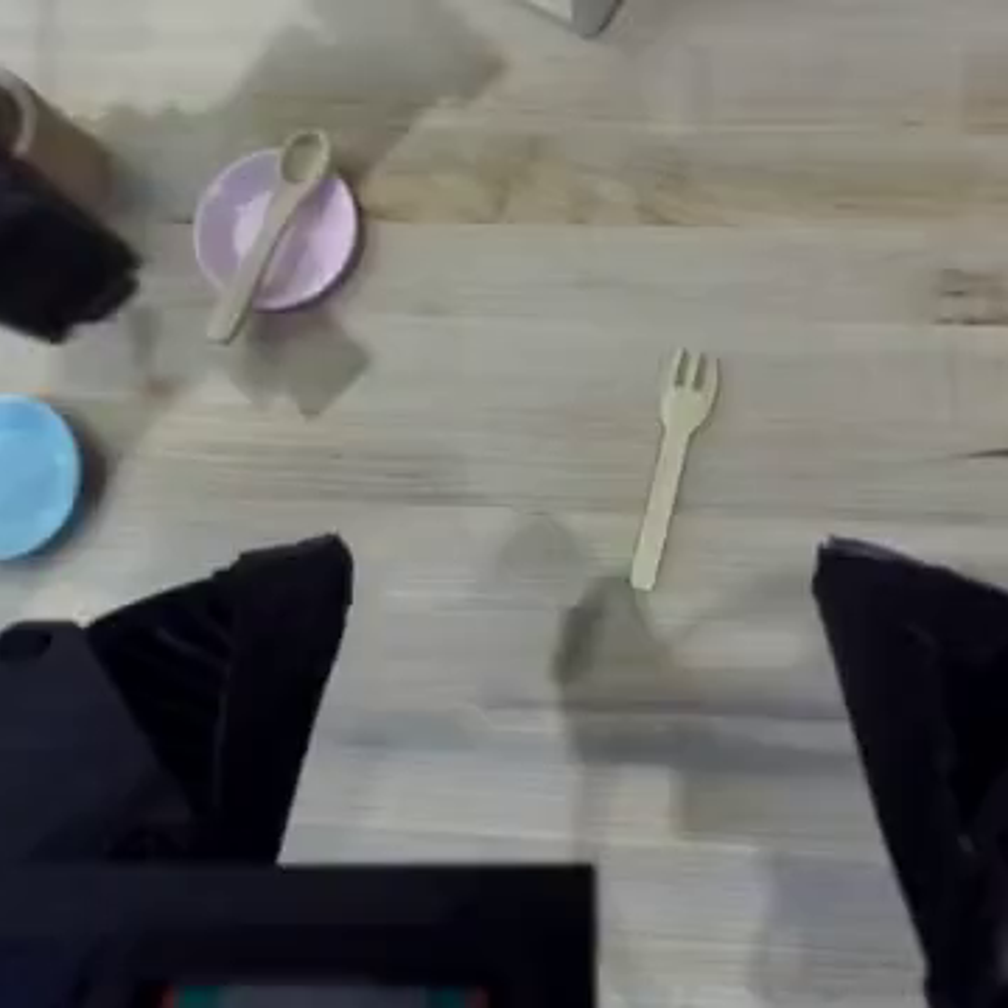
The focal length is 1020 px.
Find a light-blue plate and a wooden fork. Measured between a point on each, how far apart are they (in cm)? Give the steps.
Light-blue plate: pixel (1, 477), depth ≈ 48.7 cm
Wooden fork: pixel (670, 463), depth ≈ 46.2 cm
Difference across the image ≈ 31.6 cm
Depth difference = 48.7 − 46.2 = 2.5 cm
Distance = √(difference across the image² + depth difference²) = √(31.6² + 2.5²) = 31.7 cm
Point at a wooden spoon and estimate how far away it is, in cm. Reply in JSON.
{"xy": [264, 236], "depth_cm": 49.1}
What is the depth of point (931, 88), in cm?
47.9
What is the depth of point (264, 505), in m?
0.479
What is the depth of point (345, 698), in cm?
46.4
